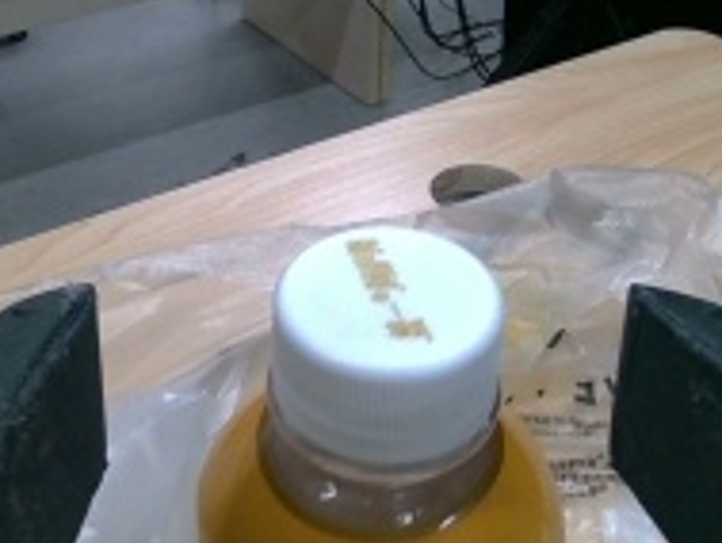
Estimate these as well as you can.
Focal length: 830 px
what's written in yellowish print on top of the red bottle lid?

the lid is actually white, and the yellowish print on it is too blurry to read.

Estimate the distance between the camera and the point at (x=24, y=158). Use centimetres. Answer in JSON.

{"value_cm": 156.3}

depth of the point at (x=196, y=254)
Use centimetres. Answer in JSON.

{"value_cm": 24.7}

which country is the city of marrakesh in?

marrakesh is in morocco.

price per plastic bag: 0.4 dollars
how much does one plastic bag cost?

0.4 dollars

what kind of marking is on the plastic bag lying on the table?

it has some dark printed text on it.

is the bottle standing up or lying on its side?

standing upright

